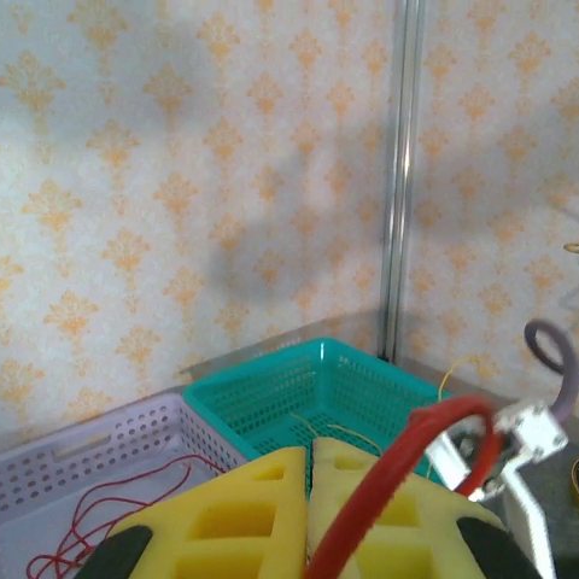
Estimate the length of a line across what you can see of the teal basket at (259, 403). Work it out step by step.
Real size ≈ 28.9 cm
Edges: (202, 417), (429, 384)
Size in the image = √((429 - 202)² + (417 - 384)²) = 229 px
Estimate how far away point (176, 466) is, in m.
0.610
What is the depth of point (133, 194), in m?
0.556
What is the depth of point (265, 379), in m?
0.685
